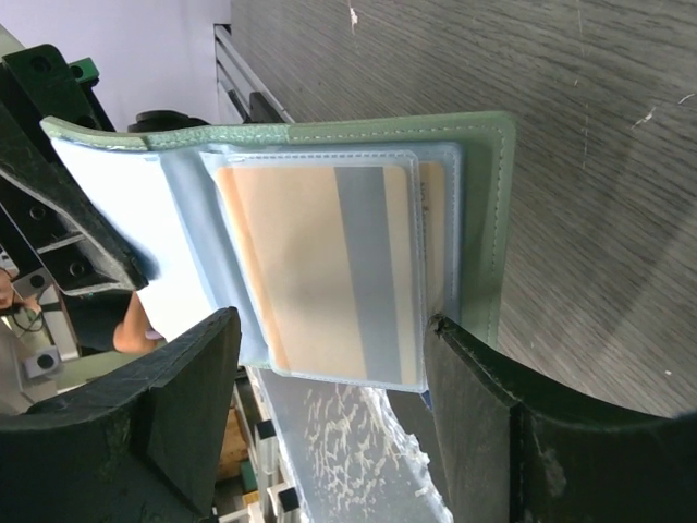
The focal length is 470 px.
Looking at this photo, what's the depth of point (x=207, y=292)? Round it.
17 cm.

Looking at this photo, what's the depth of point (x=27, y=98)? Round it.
20 cm.

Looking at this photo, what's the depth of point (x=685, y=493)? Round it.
4 cm.

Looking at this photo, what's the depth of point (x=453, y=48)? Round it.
20 cm.

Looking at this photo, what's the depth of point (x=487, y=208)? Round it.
12 cm.

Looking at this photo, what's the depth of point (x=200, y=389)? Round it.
11 cm.

